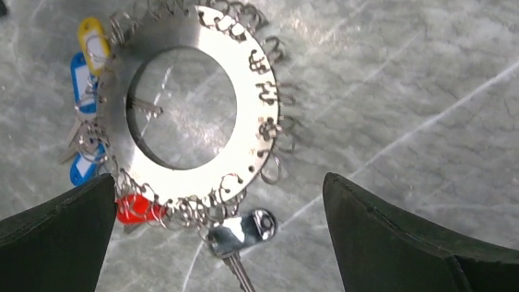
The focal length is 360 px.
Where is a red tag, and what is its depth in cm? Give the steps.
Location: (135, 210)
Opposite edges: (141, 195), (141, 222)
Size in pixels = 222 - 195 = 27 px
Actual size: about 2.0 cm
Distance from the camera = focal length * actual size / size in pixels = 360 * 2.0 / 27 = 26.7 cm
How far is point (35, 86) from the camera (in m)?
0.308
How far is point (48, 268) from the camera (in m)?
0.096
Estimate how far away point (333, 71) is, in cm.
21.5
